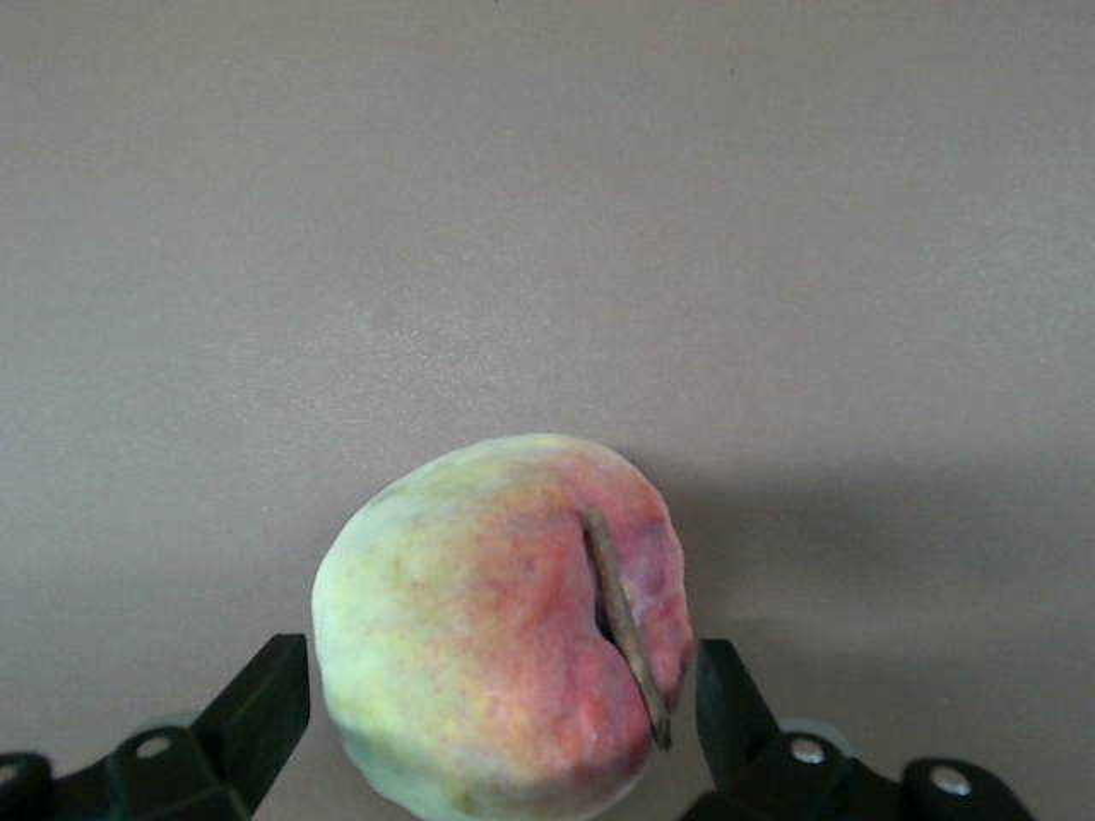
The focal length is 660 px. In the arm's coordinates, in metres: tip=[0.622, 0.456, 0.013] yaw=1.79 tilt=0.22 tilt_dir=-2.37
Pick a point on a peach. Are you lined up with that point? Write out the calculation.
Peach: pixel (507, 635)
Where the gripper would land: (508, 654)
Error right in the picture ≈ 0.011 m
Error up in the picture ≈ 0.020 m
Picture right, in the arm's axes = (cos(yaw), sin(yaw)) = (cos(1.79), sin(1.79)) = (-0.217, 0.976)
Picture up, in the arm's axes = (-sin(yaw), cos(yaw)) = (-0.976, -0.217)
Move = error right * picture right + error up * picture up = 0.011 * (-0.217, 0.976) + 0.020 * (-0.976, -0.217) = (-0.022, 0.006) m
New position = tip + move = (0.622, 0.456) + (-0.022, 0.006) = (0.600, 0.462) m
Length of the move = sqrt((-0.022)^2 + 0.006^2) = 0.023 m
Lined up (within 0.02 m)? 0.023 >= 0.02, so no
